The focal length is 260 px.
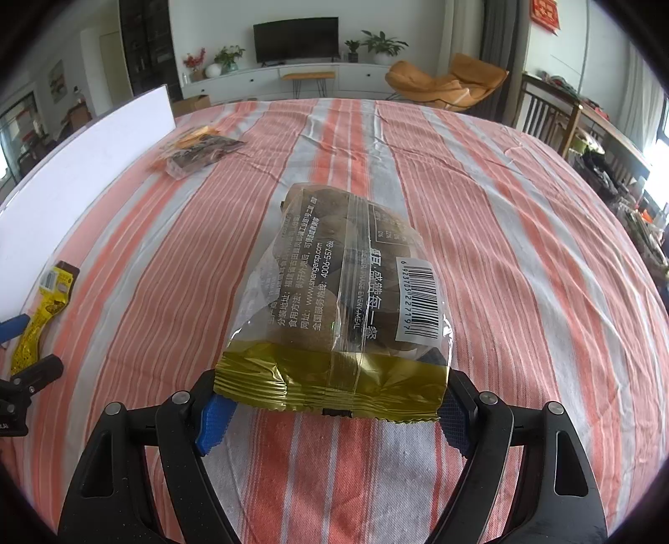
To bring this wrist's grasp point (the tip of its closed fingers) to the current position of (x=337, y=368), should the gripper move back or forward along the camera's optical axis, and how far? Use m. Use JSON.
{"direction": "back", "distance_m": 0.057}

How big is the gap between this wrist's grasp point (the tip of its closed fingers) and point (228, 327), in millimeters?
58

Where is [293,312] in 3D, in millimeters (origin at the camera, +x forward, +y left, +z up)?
(78, 12, -11)

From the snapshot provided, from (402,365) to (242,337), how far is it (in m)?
0.050

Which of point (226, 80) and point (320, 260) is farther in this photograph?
point (226, 80)

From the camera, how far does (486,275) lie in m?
0.150

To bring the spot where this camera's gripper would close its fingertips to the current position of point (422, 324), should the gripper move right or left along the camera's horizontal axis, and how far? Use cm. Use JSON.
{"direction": "right", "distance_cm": 2.8}

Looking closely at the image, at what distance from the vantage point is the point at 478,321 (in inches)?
5.10

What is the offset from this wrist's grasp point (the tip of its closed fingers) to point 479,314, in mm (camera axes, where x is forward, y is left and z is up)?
(4, -86, 15)

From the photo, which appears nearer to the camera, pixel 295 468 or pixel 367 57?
pixel 295 468

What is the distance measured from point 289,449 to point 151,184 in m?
0.309

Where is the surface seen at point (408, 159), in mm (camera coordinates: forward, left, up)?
(247, -82, 125)

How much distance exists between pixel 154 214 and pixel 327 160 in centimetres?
18.1

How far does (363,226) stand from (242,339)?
65 millimetres

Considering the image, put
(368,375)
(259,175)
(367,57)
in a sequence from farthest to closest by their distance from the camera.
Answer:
1. (367,57)
2. (259,175)
3. (368,375)

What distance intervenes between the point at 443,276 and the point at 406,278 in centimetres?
7.4

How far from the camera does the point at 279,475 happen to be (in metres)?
0.086

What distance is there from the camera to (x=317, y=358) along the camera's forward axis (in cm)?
7.2

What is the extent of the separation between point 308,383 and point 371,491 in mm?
64

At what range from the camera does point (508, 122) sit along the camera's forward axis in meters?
1.605

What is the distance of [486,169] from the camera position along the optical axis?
0.812ft

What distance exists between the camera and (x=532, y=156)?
305 mm

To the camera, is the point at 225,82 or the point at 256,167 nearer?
the point at 256,167

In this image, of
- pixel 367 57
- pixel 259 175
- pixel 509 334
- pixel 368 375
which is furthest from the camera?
pixel 367 57

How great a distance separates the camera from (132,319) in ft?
0.433

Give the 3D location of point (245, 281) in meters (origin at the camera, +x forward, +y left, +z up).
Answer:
(0.150, 0.052, -0.003)

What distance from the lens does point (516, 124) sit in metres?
1.521
